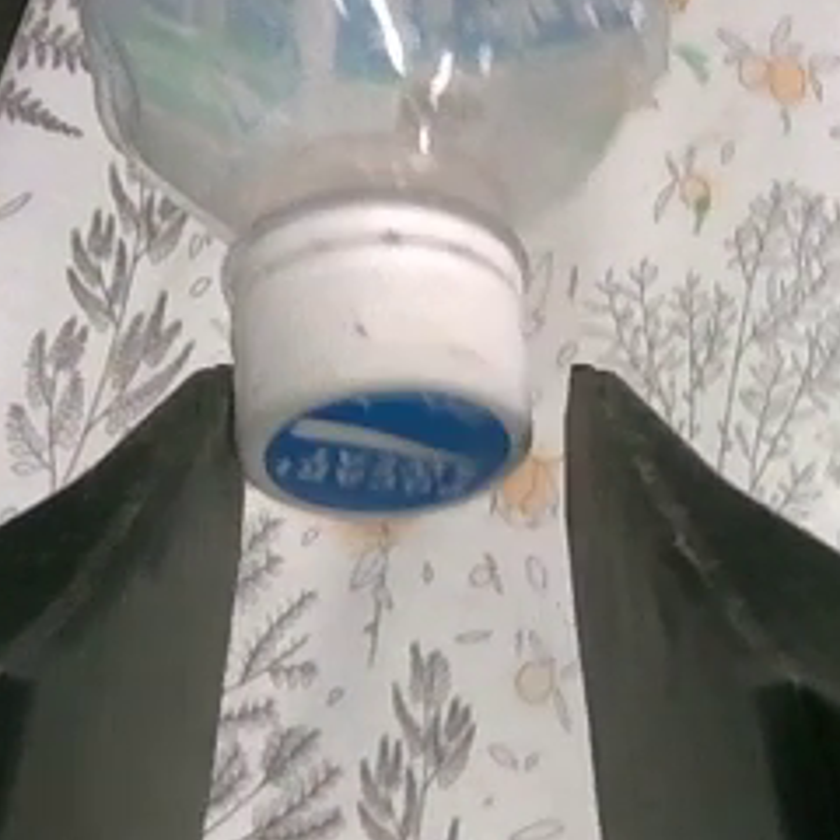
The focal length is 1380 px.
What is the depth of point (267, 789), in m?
0.317
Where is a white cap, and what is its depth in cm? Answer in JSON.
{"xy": [379, 334], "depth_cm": 12.6}
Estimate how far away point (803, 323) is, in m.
0.365
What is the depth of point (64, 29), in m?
0.343
